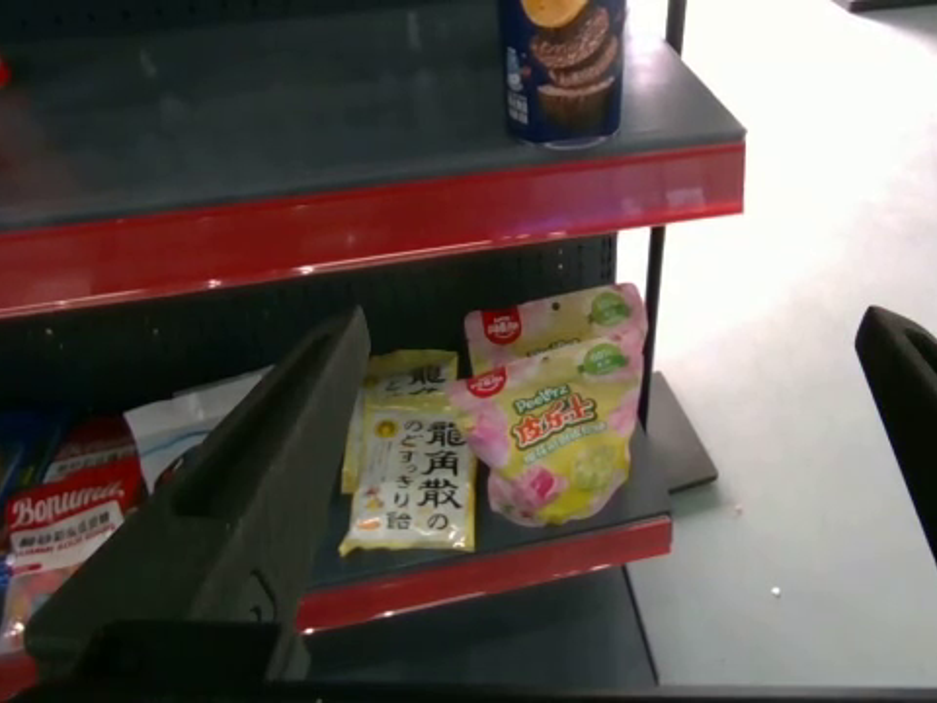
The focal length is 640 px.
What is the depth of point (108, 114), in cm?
40.4
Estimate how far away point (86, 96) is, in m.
0.426
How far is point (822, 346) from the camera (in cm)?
164.8
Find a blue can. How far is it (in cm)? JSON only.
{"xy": [563, 71], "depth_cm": 32.8}
